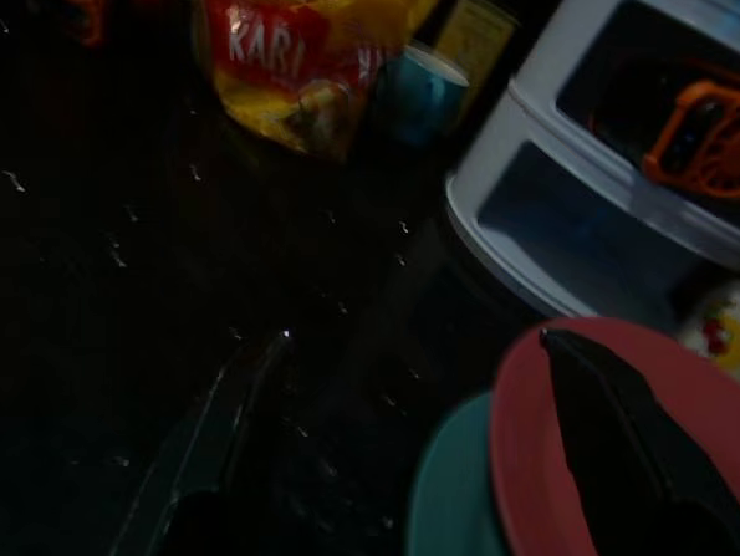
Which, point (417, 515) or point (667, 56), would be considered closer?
point (417, 515)

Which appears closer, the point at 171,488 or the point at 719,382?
the point at 171,488

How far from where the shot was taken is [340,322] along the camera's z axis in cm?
25.9

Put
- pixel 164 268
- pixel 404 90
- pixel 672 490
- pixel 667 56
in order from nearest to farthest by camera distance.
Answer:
pixel 672 490
pixel 164 268
pixel 667 56
pixel 404 90

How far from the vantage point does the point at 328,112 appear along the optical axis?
1.220 ft

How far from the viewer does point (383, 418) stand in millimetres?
220

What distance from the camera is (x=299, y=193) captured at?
13.54 inches

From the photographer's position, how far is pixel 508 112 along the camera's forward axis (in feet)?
1.26

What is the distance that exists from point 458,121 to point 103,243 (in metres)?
0.44

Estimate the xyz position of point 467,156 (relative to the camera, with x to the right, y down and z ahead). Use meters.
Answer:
(0.085, -0.107, 0.436)

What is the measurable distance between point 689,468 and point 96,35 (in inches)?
16.58

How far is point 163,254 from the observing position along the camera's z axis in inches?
9.38

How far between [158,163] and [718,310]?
0.39m

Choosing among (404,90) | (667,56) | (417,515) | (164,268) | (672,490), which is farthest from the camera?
(404,90)

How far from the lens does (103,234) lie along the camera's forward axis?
0.755ft

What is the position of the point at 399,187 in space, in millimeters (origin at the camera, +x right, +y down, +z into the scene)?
(26, -79, 434)

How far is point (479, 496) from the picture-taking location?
194mm

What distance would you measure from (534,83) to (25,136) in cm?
32.4

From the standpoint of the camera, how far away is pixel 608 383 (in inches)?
3.25

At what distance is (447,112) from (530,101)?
0.504ft

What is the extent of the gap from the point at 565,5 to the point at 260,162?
0.812 ft

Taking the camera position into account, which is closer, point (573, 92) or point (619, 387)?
point (619, 387)

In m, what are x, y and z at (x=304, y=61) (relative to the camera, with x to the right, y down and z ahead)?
(-0.047, -0.155, 0.357)
